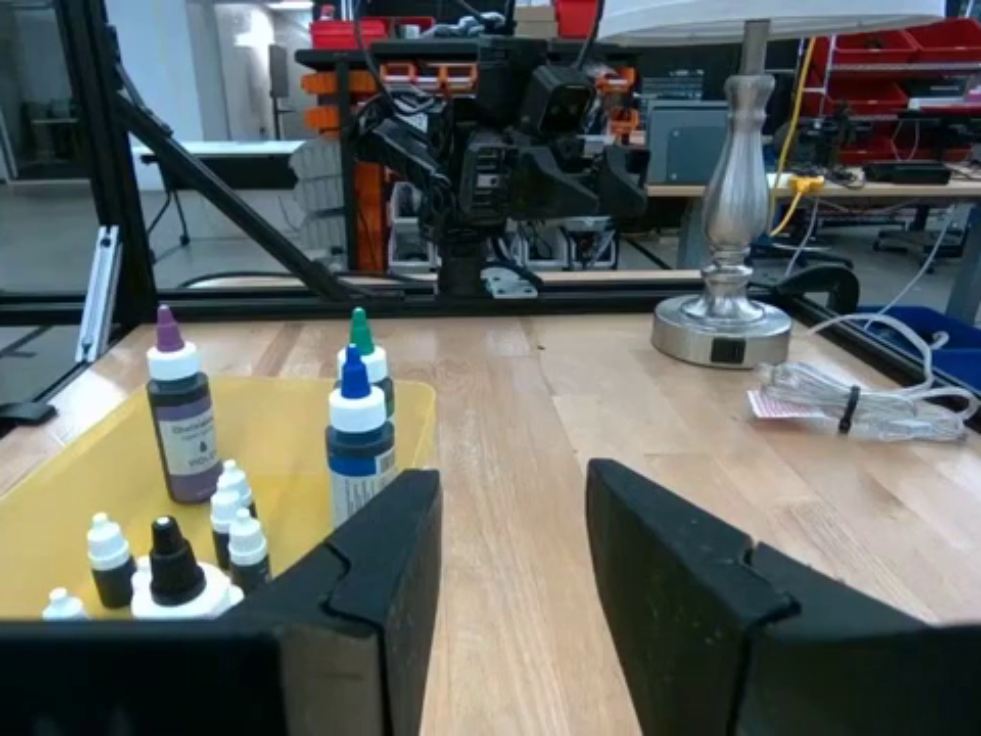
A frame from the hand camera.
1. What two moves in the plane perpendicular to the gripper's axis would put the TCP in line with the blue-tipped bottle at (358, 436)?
50 mm left, 68 mm down
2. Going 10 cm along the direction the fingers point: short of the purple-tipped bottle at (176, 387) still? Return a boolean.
true
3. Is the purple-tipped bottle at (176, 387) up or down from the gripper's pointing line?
down
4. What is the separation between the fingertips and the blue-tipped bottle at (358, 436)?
177 mm
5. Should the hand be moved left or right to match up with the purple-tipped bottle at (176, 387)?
left
